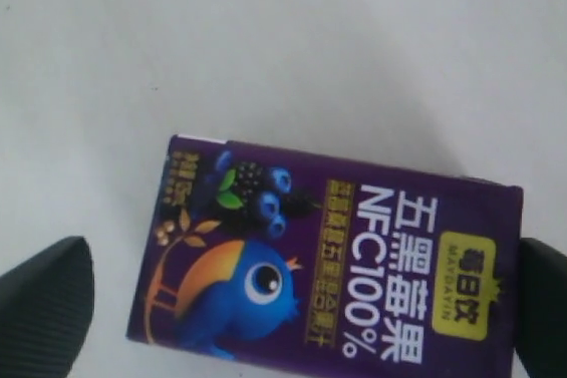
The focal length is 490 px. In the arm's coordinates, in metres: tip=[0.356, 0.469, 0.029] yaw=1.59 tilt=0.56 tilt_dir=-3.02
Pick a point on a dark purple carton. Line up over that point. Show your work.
Dark purple carton: at (327, 271)
Where the gripper would land: (303, 270)
Gap right in the image: about 0.006 m
Gap up in the image: about 0.001 m
Image right, in the arm's axes = (cos(yaw), sin(yaw)) = (cos(1.59), sin(1.59)) = (-0.019, 1.000)
Image up, in the arm's axes = (-sin(yaw), cos(yaw)) = (-1.000, -0.019)
Move = gap right * image right + gap up * image up = 0.006 * (-0.019, 1.000) + 0.001 * (-1.000, -0.019) = (-0.001, 0.006) m
New position = tip + move = (0.356, 0.469) + (-0.001, 0.006) = (0.355, 0.475) m
Distance to move = sqrt((-0.001)^2 + 0.006^2) = 0.006 m
Lined up before moving (within 0.02 m)? 0.006 < 0.02, so yes
